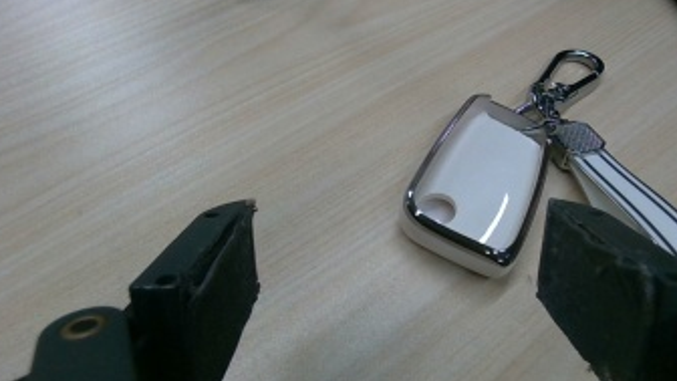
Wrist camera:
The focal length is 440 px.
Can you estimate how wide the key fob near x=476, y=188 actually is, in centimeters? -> About 4.1 cm.
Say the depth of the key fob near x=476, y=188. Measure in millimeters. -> About 151 mm.
